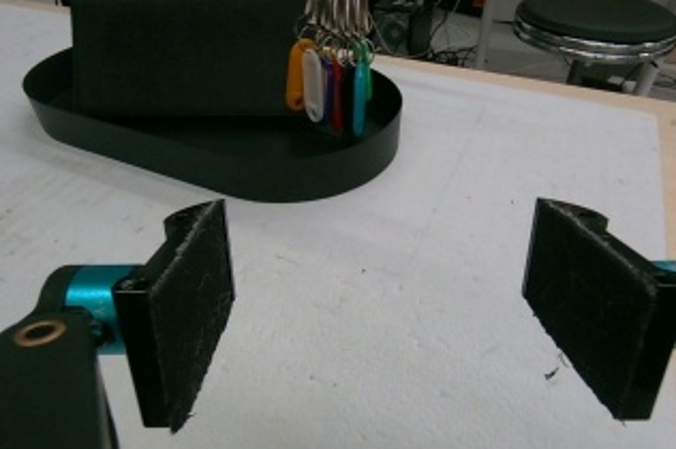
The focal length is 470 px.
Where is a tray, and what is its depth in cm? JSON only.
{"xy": [296, 172], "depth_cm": 26.3}
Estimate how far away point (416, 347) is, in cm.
20.1
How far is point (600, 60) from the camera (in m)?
0.876
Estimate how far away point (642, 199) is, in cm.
27.9
